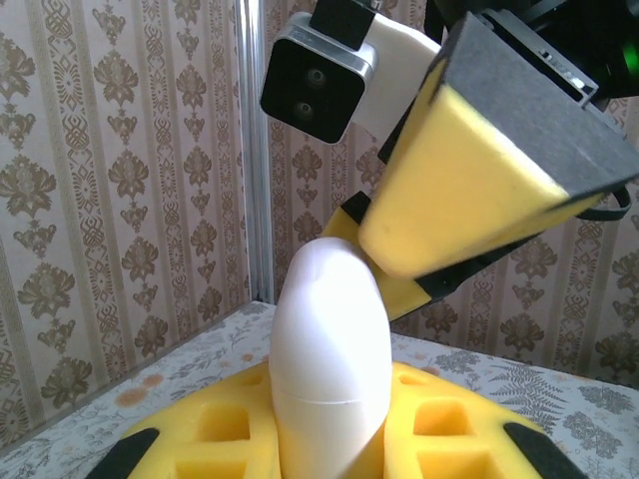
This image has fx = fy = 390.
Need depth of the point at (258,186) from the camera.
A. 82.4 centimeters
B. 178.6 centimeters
A
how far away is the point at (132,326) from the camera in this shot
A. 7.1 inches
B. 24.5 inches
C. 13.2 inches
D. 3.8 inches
B
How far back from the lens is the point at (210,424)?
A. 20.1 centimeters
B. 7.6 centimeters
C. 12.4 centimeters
B
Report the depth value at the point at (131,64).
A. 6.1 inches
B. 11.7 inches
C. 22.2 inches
C
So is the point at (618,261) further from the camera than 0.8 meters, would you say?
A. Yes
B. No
B
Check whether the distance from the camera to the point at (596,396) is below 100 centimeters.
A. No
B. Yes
B
